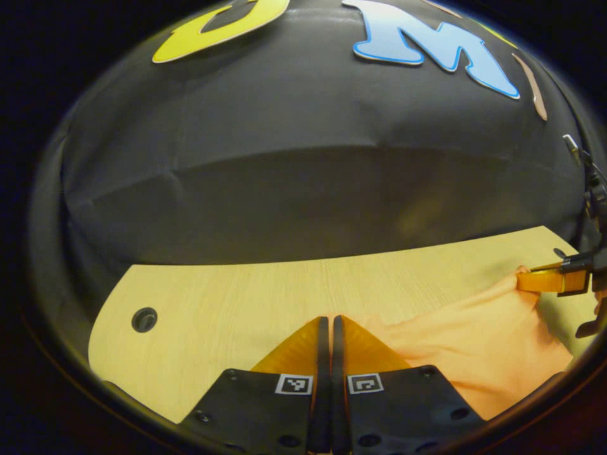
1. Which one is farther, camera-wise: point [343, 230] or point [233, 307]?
Point [343, 230], by depth.
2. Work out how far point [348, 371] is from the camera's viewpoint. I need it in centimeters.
Close to 6.8 centimeters.
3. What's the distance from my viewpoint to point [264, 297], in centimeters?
It's 25.4 centimeters away.
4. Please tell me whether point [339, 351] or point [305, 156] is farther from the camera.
The farther one is point [305, 156].
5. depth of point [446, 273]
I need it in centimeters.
It's roughly 24.3 centimeters from the lens.
